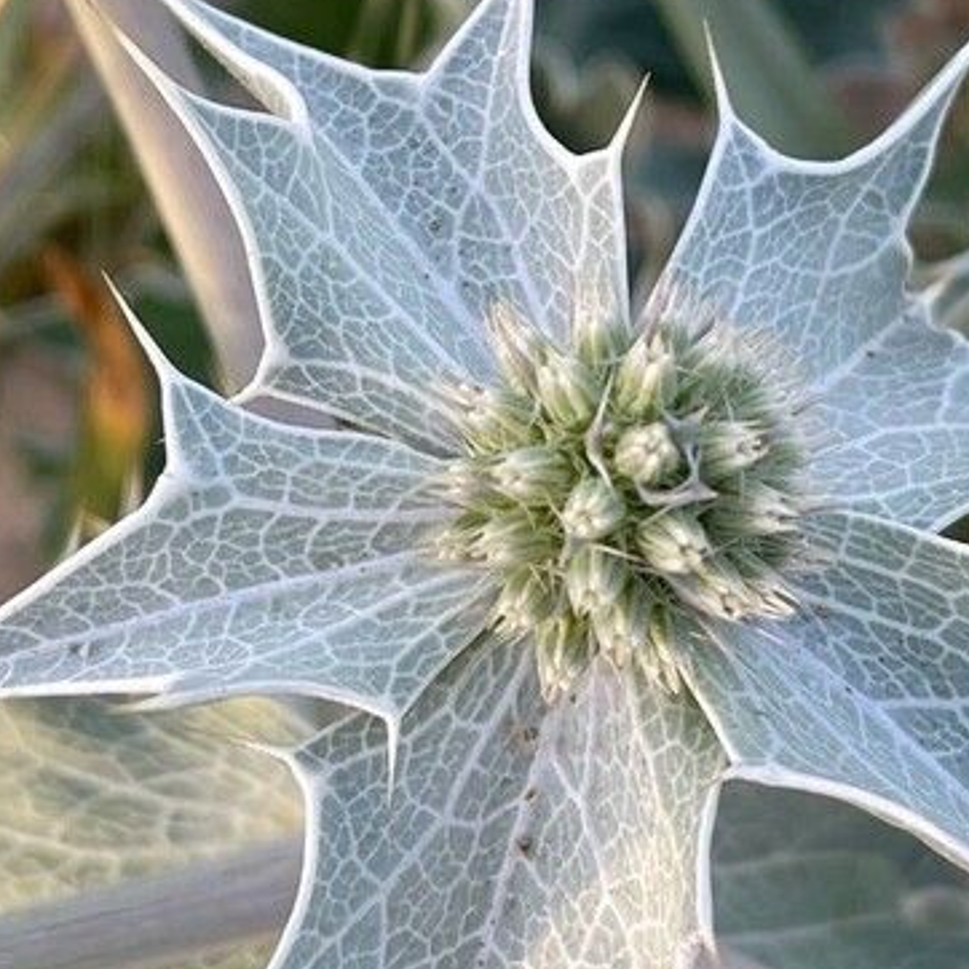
How far are the silvery-blue leaf near column 239, row 579 and the central flower cluster near column 622, row 491 from each other, in cm? No need to be exact. Answer in JSON.
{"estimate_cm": 2}
How far away from the viewer does the star-shaped rosette sit, in cm? No need to be exact. Answer in JSON.
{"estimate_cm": 15}
I want the one farther from the camera, the silvery-blue leaf near column 239, row 579 or the plant stem near column 108, row 1. Answer in JSON.
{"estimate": "plant stem"}
Judging by depth only, is point column 161, row 774 nearer to the viewer than point column 418, row 341? Answer in JSON.
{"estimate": false}
Checking: how far is point column 242, row 657 from my camera right now, in cm? No need to be exact. Answer in JSON.
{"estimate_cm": 14}
